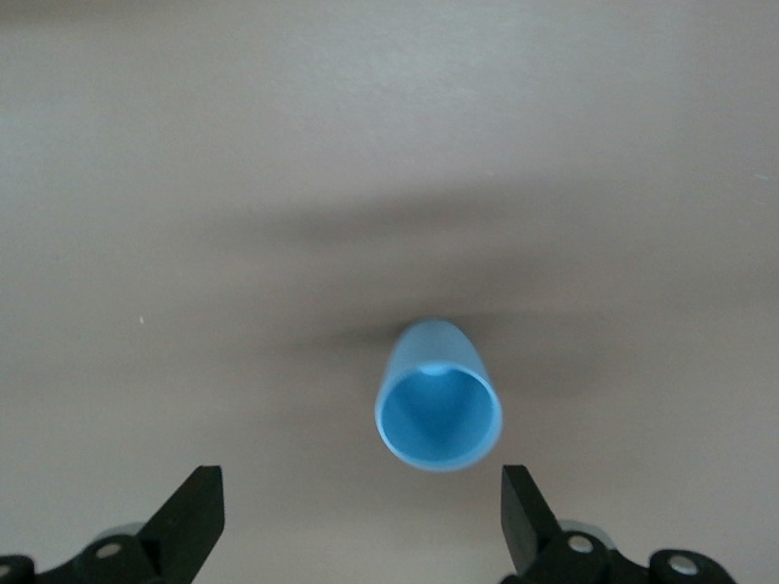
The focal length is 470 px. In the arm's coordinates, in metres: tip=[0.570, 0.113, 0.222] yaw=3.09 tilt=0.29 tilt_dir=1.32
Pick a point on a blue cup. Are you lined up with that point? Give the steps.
Blue cup: pixel (440, 414)
Going straight down, the gripper lands at: (395, 274)
Gap right in the image ~ 0.035 m
Gap up in the image ~ -0.104 m
Image right, in the arm's axes = (cos(yaw), sin(yaw)) = (cos(3.09), sin(3.09)) = (-0.999, 0.052)
Image up, in the arm's axes = (-sin(yaw), cos(yaw)) = (-0.052, -0.999)
Move = gap right * image right + gap up * image up = 0.035 * (-0.999, 0.052) + (-0.104) * (-0.052, -0.999) = (-0.030, 0.106) m
New position = tip + move = (0.570, 0.113) + (-0.030, 0.106) = (0.540, 0.219) m
Distance to move = sqrt((-0.030)**2 + 0.106**2) = 0.110 m
Lined up (within 0.02 m)? 0.110 >= 0.02, so no
